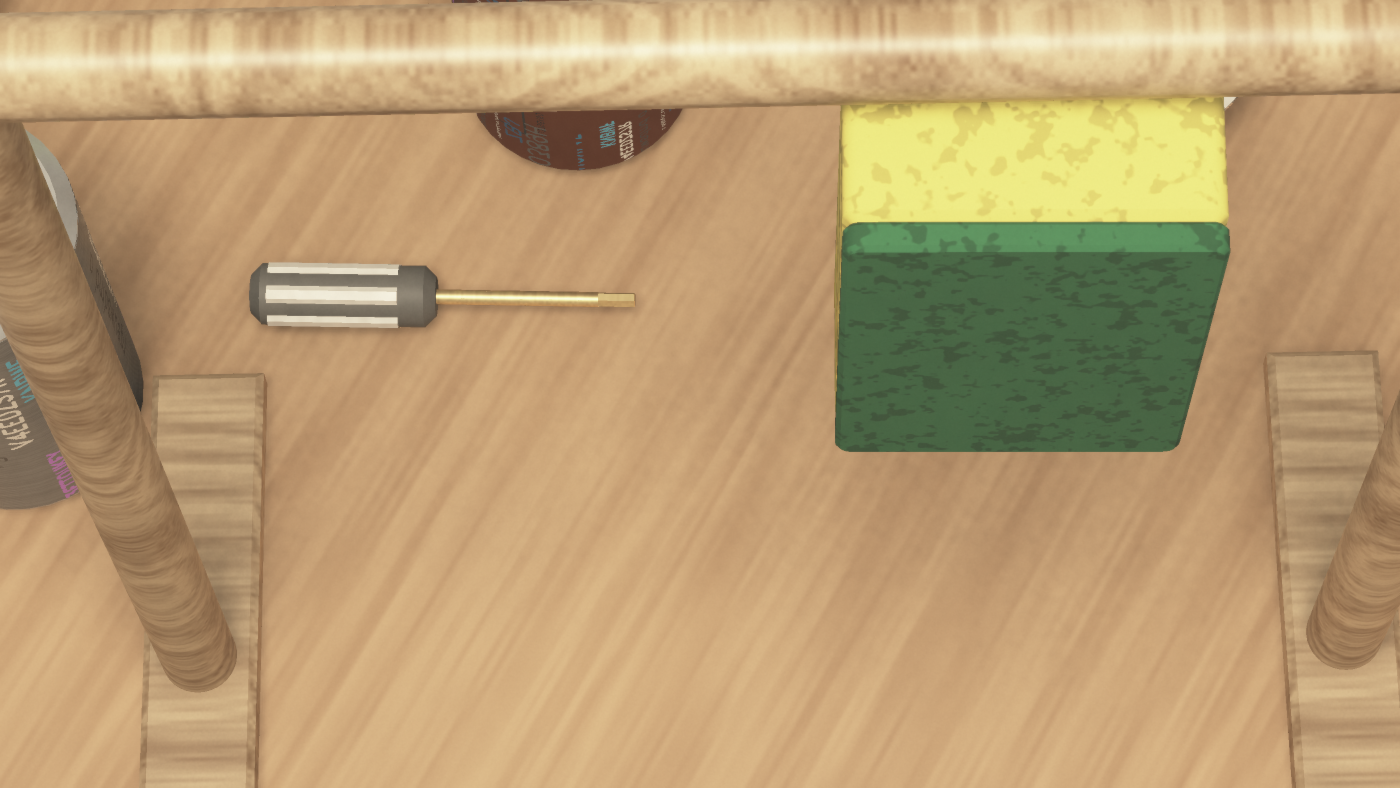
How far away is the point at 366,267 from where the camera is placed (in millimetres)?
1122

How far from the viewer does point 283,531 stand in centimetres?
111.4

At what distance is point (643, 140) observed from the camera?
1.139 meters

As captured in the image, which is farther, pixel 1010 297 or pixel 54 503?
pixel 54 503

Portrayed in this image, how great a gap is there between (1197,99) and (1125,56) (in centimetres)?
2.5

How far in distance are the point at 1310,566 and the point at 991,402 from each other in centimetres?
29.3

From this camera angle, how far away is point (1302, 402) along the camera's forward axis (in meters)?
1.109

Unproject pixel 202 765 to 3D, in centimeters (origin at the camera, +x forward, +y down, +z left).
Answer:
(107.9, 9.7, 12.9)

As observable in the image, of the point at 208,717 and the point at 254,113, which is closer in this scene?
the point at 254,113

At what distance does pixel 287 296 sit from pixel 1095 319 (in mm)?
387

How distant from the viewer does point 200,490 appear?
1.106 m

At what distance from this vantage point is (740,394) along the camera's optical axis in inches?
44.31

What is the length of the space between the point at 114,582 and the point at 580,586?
12.5cm

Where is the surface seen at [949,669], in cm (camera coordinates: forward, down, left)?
(109.7, 7.3, -6.6)

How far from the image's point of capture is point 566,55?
29.16 inches

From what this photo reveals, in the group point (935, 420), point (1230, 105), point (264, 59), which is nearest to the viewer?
point (264, 59)

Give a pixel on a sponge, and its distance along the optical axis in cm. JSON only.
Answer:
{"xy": [1026, 273], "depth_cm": 75.9}

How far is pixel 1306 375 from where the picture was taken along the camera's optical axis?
1112 mm
